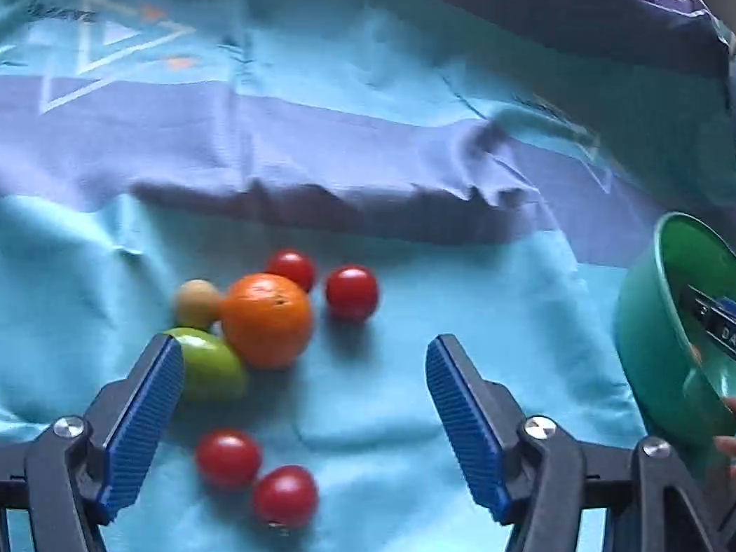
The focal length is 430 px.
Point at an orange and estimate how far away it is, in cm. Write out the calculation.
Pixel: (267, 312)
Edge pixels: (267, 273), (267, 368)
Size in the image = 368 - 273 = 95 px
True size ≈ 4.4 cm
Depth = focal length × true size / size in the image = 430 × 4.4 / 95 = 19.9 cm
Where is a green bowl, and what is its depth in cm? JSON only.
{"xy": [664, 363], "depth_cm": 21.4}
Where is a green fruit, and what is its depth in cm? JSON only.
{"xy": [212, 369], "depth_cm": 17.5}
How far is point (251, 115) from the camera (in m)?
0.333
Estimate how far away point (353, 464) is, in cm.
18.3
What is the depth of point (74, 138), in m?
0.271
